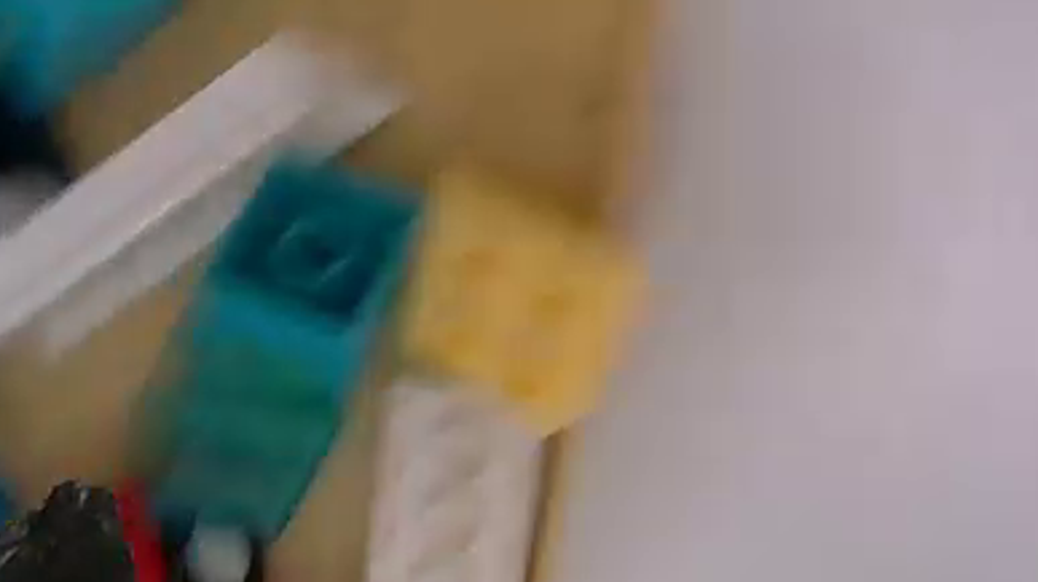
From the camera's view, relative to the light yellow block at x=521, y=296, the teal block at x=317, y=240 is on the left.
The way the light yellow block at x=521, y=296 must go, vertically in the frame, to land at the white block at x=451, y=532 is down.
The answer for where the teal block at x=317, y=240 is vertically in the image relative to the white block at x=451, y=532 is up.
